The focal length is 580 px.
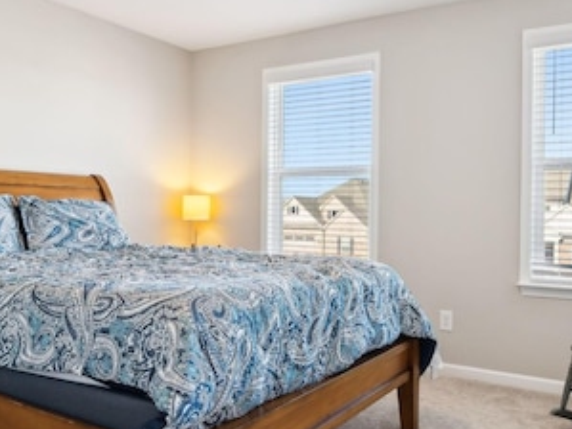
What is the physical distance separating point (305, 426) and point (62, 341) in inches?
32.7

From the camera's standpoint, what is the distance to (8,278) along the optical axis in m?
2.06

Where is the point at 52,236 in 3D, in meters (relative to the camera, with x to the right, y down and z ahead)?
(-1.26, 0.12, 3.14)

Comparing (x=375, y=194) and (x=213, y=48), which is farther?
(x=213, y=48)

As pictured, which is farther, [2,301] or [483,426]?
[483,426]

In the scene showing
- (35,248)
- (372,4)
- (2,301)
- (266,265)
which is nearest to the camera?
(2,301)

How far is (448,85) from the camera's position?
3.69 meters

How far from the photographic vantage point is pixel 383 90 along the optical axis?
13.0 ft

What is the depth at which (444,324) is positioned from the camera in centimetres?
367

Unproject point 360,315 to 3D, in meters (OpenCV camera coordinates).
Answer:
(0.30, 0.40, 2.30)

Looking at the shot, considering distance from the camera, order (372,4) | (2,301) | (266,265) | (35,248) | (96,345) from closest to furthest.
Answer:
(96,345) → (2,301) → (266,265) → (35,248) → (372,4)

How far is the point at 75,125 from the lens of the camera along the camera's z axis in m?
3.94

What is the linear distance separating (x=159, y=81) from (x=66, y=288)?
305 cm

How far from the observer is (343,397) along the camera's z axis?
2155 millimetres

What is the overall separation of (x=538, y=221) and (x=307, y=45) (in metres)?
2.07

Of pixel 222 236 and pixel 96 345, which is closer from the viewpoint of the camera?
pixel 96 345

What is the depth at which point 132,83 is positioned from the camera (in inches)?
172

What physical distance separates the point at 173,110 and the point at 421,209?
86.3 inches

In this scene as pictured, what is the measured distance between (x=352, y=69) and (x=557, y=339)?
2.22 metres

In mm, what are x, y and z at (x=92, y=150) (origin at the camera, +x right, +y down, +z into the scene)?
(-1349, -444, 4068)

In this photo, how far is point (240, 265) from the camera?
2.50 m

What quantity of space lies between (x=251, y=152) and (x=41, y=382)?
303cm

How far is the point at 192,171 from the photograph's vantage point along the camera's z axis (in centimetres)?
490
